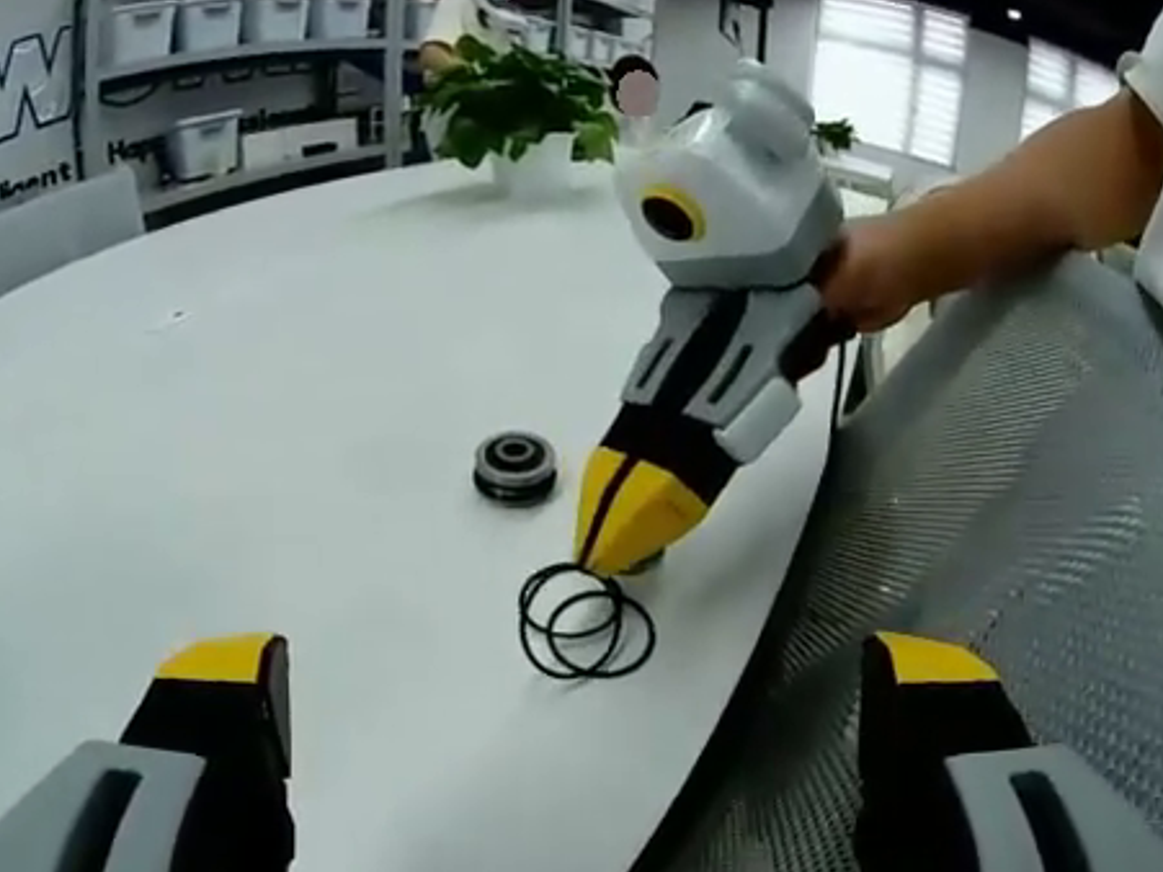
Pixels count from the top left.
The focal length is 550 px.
**Camera distance of the wheel?**
The z-distance from the camera to the wheel is 272 millimeters.

**Exceeds 17 millimeters in width: the wheel? Return a boolean.**
true

